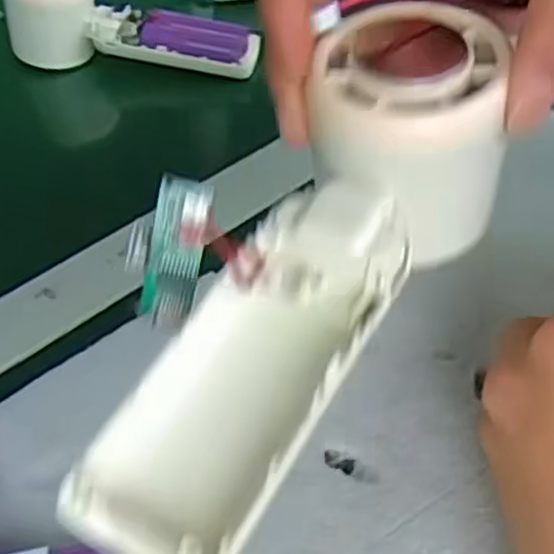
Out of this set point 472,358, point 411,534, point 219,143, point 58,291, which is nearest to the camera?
point 411,534

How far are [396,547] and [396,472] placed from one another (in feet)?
0.107

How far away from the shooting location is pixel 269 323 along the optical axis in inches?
7.43

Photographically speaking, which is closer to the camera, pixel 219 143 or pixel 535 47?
pixel 535 47

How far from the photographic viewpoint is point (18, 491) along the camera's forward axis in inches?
10.69

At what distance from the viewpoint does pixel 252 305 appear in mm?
190

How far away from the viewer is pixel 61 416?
294 millimetres

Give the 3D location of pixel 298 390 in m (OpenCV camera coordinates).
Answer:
(0.006, 0.029, 0.182)

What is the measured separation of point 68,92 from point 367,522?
1.257 ft

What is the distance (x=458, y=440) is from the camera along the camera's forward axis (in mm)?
288

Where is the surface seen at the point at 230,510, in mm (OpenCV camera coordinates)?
(-11, 54, 163)

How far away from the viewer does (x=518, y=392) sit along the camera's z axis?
227 millimetres

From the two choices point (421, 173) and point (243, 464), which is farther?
point (421, 173)

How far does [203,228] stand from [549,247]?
214mm

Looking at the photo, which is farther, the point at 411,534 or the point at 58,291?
the point at 58,291

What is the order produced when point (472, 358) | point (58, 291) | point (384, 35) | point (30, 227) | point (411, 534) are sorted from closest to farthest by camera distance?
1. point (384, 35)
2. point (411, 534)
3. point (472, 358)
4. point (58, 291)
5. point (30, 227)

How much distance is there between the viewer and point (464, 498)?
268 millimetres

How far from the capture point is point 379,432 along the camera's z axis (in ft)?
0.958

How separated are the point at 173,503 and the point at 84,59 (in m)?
0.419

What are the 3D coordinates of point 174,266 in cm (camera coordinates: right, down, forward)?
(-2.8, -0.2, 20.3)

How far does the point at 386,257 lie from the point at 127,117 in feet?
1.252

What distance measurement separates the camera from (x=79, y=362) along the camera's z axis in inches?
12.23

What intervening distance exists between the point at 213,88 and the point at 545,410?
0.354 meters
